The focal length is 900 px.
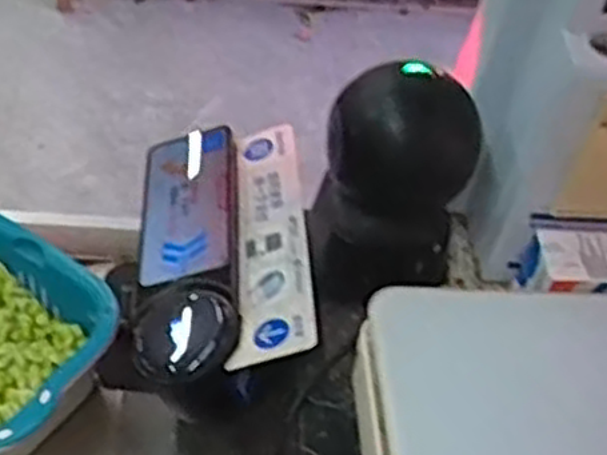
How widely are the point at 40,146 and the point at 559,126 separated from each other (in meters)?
1.866

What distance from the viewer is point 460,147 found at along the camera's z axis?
21.89 inches

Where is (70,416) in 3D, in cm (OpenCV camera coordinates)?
(-17.9, 14.5, 67.4)

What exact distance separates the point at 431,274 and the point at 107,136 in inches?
71.09

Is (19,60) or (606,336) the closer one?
(606,336)

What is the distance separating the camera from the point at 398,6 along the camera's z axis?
2.842 m

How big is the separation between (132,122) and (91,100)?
14.0 centimetres

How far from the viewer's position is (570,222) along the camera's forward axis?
576 mm

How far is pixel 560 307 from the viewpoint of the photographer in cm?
51.6

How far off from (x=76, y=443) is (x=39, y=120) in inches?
68.81

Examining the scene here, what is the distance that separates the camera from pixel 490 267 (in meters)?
0.633

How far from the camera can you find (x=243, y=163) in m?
0.725

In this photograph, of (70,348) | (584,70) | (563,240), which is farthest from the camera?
(70,348)

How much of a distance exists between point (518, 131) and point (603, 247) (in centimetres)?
8.9

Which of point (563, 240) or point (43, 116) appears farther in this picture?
point (43, 116)

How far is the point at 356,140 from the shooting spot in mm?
563

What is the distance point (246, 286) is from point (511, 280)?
0.597 feet

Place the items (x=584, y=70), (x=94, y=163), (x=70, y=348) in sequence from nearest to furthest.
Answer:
(x=584, y=70) < (x=70, y=348) < (x=94, y=163)

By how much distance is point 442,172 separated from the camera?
0.562 m

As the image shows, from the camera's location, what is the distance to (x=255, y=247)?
660 mm

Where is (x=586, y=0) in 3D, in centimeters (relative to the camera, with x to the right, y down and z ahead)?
(15.3, -12.3, 50.4)

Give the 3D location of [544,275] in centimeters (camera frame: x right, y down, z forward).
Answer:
(14.5, 2.9, 55.2)
